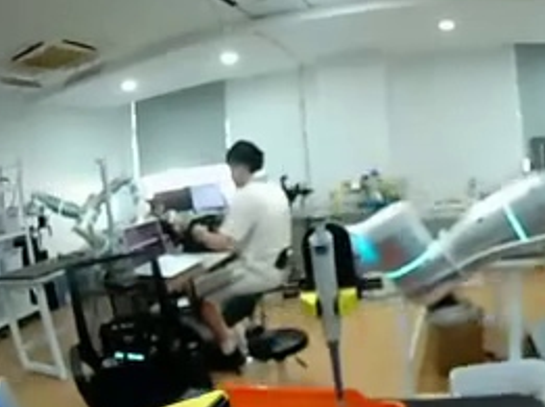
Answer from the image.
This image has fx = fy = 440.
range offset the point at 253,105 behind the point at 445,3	250 centimeters
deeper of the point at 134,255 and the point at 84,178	the point at 84,178
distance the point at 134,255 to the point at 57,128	439 centimeters
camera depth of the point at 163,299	180 centimeters
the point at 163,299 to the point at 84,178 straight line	460 centimeters
